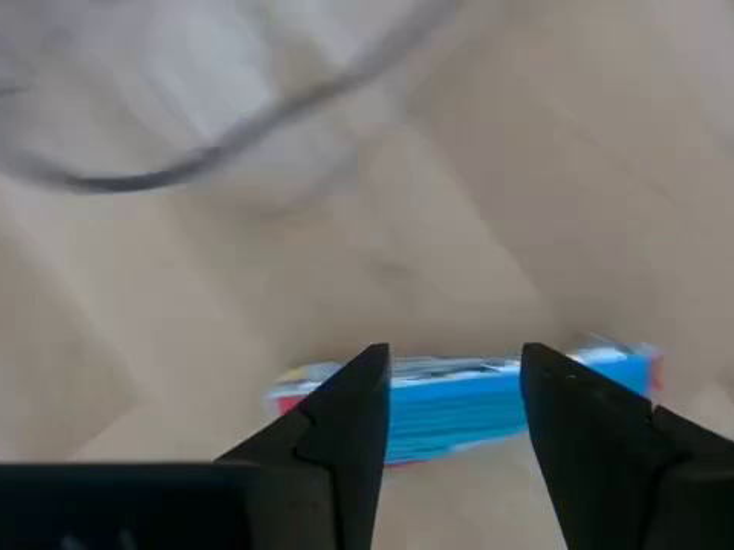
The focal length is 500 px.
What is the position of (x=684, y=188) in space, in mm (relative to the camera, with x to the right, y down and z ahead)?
(125, -34, 185)

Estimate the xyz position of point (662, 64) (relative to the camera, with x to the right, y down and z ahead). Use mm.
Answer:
(118, -84, 188)

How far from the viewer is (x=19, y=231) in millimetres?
192

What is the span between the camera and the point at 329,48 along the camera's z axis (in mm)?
191

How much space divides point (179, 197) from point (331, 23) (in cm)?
8.8

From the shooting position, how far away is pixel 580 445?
75mm

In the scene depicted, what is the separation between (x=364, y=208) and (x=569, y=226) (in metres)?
0.079

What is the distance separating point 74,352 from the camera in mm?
189

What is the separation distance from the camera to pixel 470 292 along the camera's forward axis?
0.185 meters

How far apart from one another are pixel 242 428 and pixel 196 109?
4.71 inches

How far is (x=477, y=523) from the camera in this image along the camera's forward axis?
7.30 inches

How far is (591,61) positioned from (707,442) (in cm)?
17.3

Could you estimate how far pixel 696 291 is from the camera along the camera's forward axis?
183 mm

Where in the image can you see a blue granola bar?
(470, 401)

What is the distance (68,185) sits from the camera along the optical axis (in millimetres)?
192
